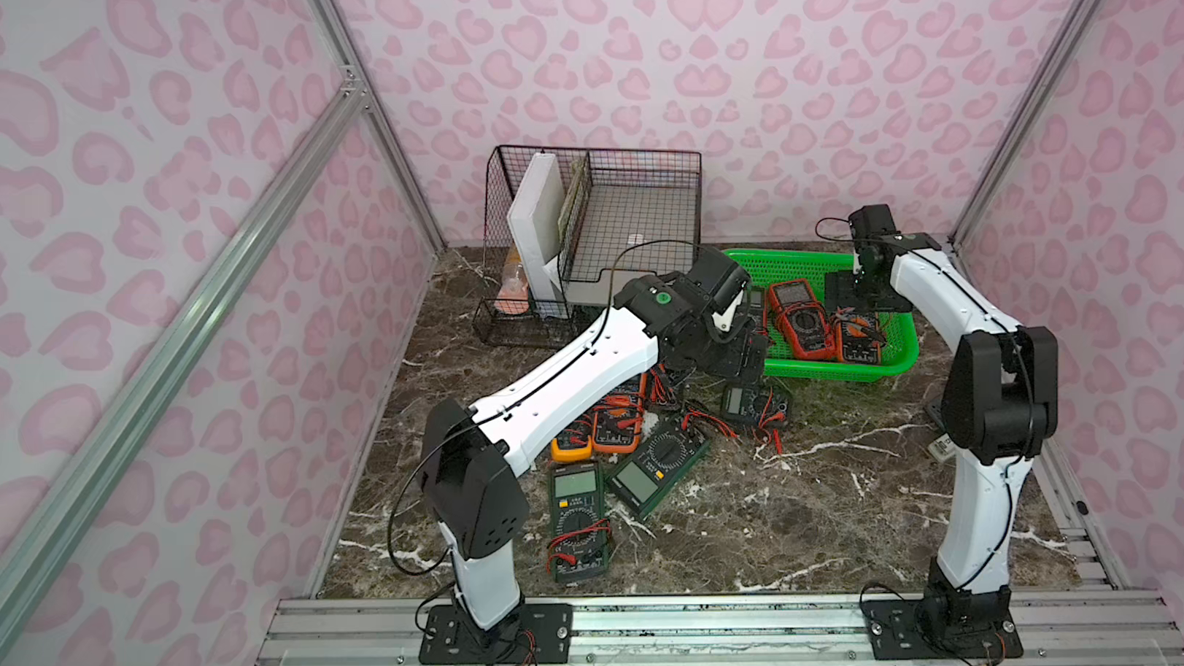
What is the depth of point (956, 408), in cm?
58.4
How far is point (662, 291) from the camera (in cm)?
56.7
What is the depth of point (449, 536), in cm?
52.1
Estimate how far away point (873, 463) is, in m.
0.903
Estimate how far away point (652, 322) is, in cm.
54.6
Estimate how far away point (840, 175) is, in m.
1.144
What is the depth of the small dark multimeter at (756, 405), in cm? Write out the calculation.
Physical size ≈ 12.3 cm
Edges: (720, 399), (792, 411)
Apparent size = √((792 − 720)² + (411 − 399)²) = 73 px
Focal length ≈ 550 px
Depth = focal length × physical size ÷ apparent size = 550 × 12.3 ÷ 73 = 92.7 cm
